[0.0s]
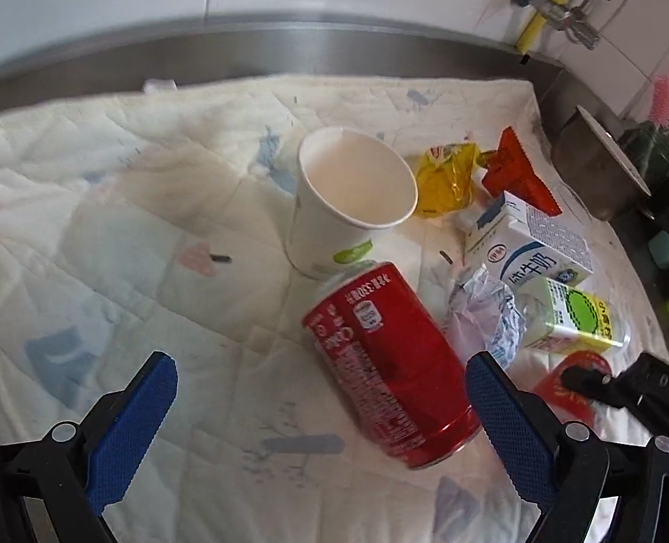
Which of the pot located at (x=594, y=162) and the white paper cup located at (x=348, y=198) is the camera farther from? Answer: The pot lies farther out.
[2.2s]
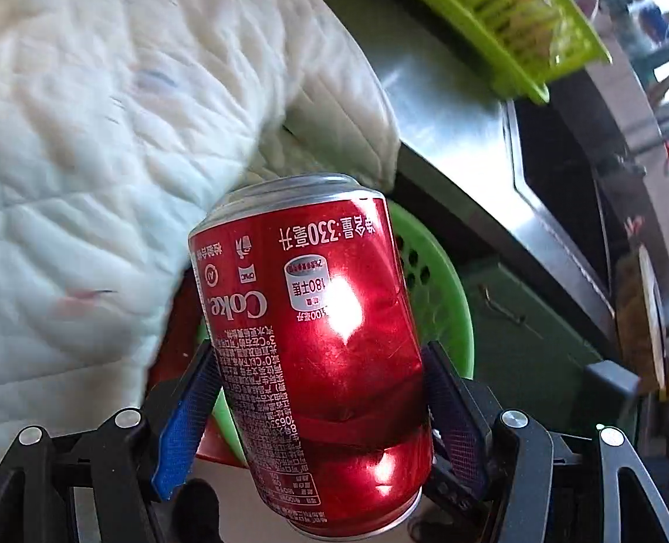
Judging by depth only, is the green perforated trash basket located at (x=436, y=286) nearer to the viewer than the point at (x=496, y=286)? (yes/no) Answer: Yes
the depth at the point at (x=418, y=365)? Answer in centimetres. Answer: Somewhere near 10.3 centimetres.
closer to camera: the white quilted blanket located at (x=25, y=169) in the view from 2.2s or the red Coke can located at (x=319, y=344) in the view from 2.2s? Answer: The red Coke can is in front.
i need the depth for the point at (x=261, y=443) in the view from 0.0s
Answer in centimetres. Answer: Looks like 18.7 centimetres.
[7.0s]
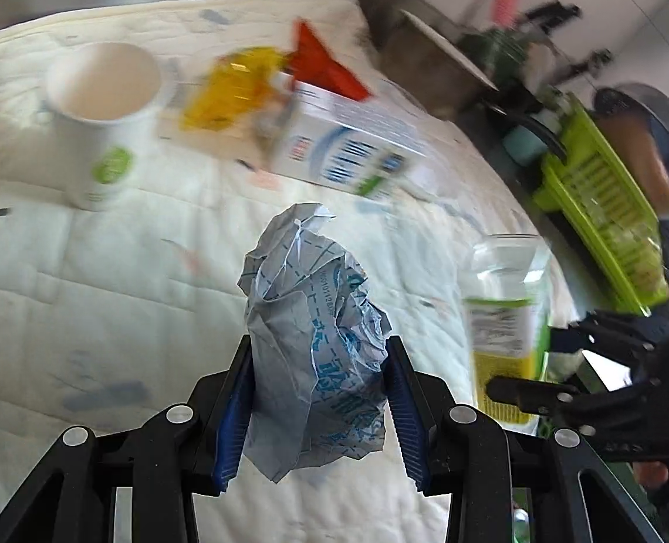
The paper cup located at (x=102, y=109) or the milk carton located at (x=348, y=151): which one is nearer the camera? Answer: Closer: the paper cup
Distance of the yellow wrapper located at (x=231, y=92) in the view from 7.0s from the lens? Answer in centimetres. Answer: Looks like 23.5 centimetres.
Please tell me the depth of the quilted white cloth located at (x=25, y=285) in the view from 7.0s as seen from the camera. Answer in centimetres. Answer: The depth is 14.3 centimetres.
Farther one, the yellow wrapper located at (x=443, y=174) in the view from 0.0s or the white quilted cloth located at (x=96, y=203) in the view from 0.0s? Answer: I think the yellow wrapper.
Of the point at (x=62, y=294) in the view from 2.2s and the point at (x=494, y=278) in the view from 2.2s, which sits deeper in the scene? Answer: Probably the point at (x=494, y=278) in the view from 2.2s.
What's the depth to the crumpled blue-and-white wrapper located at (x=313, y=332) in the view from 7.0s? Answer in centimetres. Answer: It's about 9.7 centimetres away.
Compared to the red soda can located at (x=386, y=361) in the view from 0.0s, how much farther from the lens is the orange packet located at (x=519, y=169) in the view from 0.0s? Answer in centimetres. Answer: Around 10.3 centimetres deeper.
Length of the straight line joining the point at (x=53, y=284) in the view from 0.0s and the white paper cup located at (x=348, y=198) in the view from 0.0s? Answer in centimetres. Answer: I get 20.9 centimetres.
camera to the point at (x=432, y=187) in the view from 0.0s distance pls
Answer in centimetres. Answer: It's roughly 28.4 centimetres from the lens.
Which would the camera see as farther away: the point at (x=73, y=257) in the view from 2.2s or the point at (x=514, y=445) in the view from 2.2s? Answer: I think the point at (x=73, y=257) in the view from 2.2s.
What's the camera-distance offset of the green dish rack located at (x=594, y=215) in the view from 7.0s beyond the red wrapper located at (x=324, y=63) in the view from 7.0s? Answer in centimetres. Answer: 26.2 centimetres.
